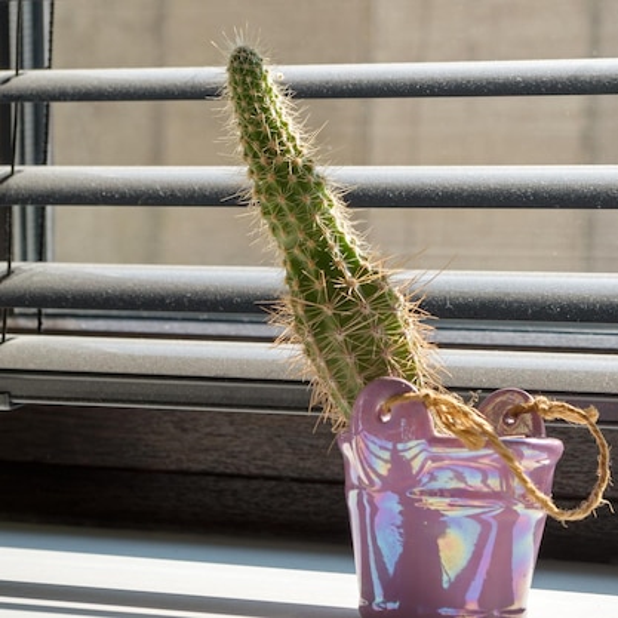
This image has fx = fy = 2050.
Operator: For this image, determine the depth of the knotted twine at (485, 434). (in centimeters) A rough figure will do. Format: JSON
Robot: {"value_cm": 50}
Operator: How far is the green cactus at (322, 255) to the knotted twine at (485, 434)? (in centimeters) A rough figure will do. Format: JSON
Robot: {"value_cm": 6}
